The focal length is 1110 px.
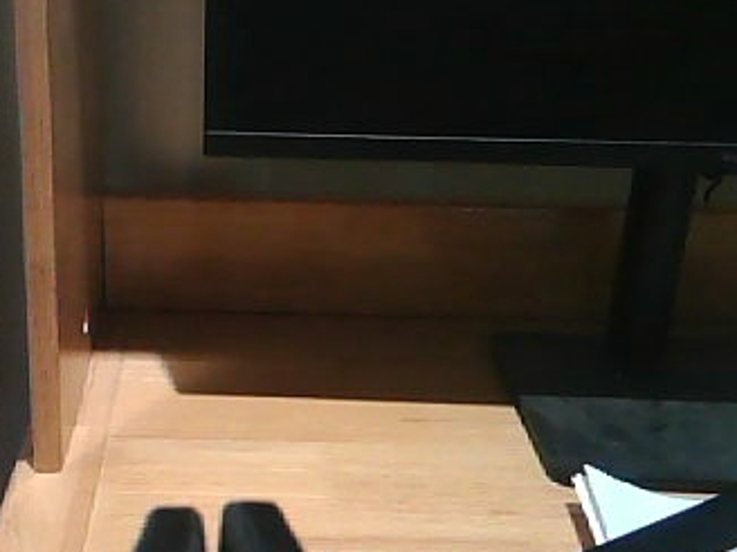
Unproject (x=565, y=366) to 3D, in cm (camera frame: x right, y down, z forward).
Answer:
(11.4, 5.5, 67.7)

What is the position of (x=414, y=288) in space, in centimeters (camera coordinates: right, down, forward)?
(2.9, 0.9, 73.9)

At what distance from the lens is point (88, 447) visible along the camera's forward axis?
0.558m

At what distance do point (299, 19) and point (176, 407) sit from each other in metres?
0.225

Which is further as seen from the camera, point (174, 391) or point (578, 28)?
point (174, 391)

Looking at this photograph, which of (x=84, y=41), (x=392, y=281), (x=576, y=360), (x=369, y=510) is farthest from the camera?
(x=392, y=281)

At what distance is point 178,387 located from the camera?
63.3 cm

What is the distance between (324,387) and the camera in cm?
64.8

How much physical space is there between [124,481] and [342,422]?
13.3 centimetres

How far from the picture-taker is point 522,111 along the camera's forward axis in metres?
0.552

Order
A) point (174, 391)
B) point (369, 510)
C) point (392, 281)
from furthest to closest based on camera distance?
point (392, 281)
point (174, 391)
point (369, 510)

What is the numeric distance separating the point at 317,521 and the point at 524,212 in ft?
0.924

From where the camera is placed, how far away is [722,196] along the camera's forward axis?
0.748 m

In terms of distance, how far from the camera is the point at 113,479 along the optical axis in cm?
53.3

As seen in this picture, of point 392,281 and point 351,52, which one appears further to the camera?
point 392,281

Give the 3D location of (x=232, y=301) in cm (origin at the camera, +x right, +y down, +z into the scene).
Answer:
(-9.1, 1.8, 73.1)

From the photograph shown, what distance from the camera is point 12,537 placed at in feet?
1.561

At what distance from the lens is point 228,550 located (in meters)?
0.101

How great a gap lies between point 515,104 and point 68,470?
0.283 meters

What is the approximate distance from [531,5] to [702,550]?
0.261m

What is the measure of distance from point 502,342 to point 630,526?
19.9 cm

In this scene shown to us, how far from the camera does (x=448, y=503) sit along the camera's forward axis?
0.544 meters

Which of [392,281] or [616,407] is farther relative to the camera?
[392,281]
